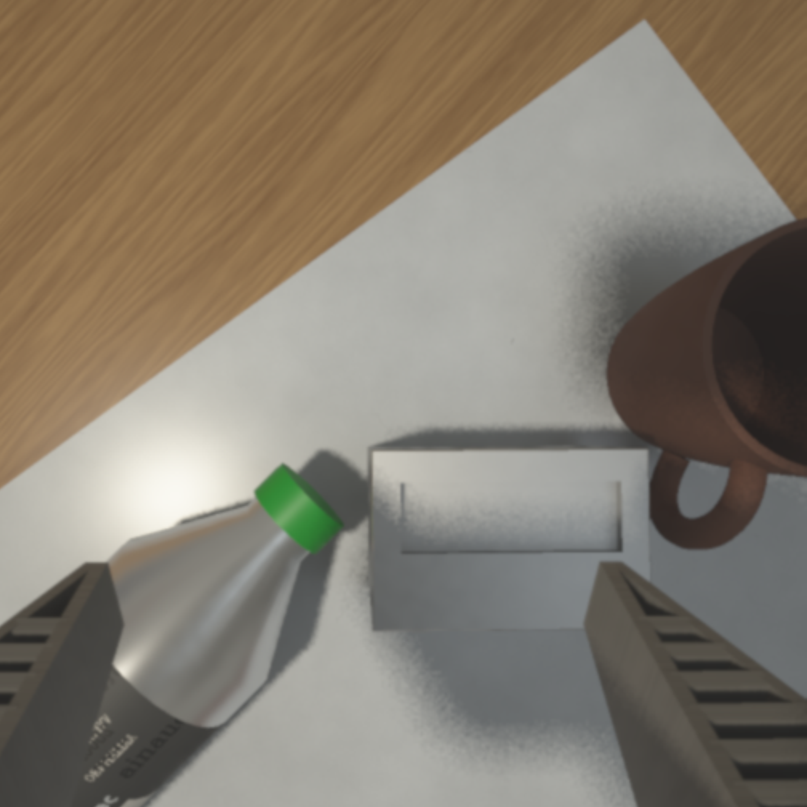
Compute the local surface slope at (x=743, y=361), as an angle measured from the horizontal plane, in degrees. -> 0
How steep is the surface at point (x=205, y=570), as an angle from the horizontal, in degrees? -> 34
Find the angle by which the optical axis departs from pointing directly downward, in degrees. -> 5
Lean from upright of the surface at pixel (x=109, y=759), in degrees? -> 67
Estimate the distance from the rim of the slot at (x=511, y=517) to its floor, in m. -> 0.004
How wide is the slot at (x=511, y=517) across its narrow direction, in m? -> 0.021
